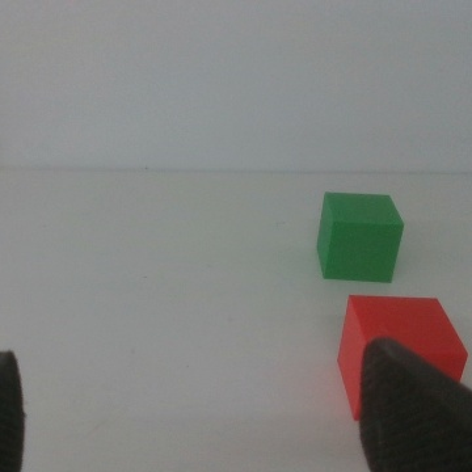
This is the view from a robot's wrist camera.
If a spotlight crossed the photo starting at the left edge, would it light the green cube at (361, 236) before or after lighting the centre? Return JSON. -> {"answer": "after"}
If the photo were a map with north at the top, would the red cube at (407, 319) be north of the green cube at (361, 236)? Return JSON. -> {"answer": "no"}
